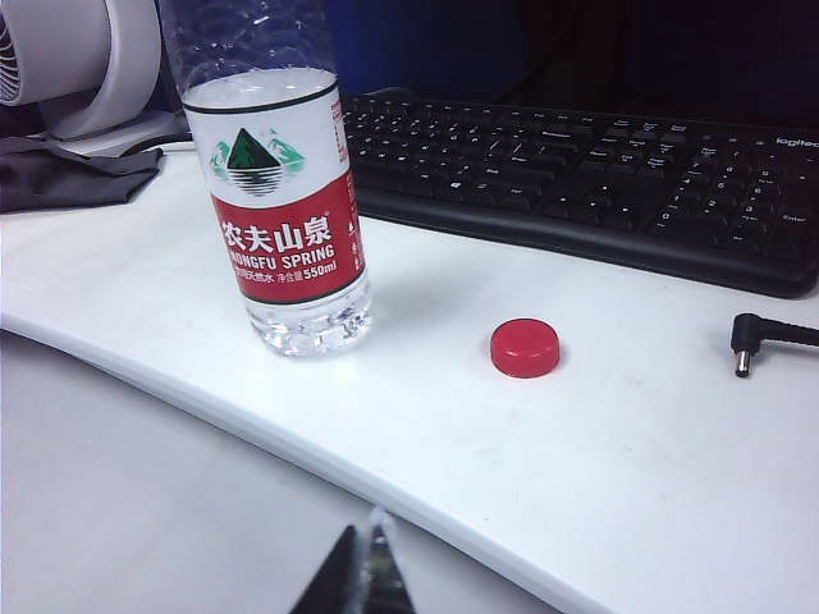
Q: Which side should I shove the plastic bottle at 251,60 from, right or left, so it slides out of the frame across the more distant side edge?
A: left
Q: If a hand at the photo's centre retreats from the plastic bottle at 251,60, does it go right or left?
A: right
